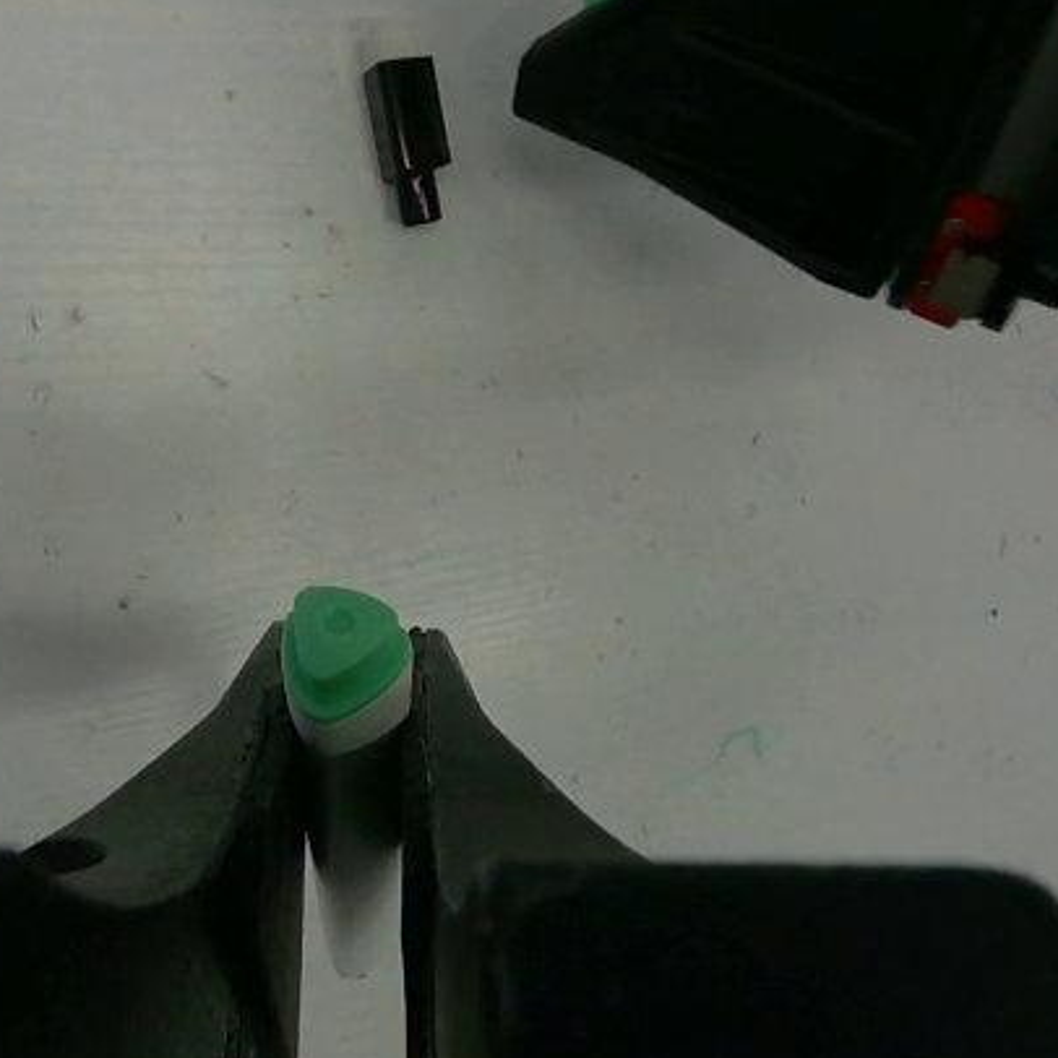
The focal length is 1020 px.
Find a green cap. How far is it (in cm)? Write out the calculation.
Pixel: (347, 644)
Edges: (282, 655), (410, 655)
Size in the image = 410 - 282 = 128 px
Actual size: about 1.2 cm
Distance from the camera = focal length * actual size / size in the image = 1020 * 1.2 / 128 = 9.6 cm
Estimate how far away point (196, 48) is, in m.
0.203
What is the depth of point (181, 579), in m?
0.211
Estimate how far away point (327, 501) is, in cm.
22.2
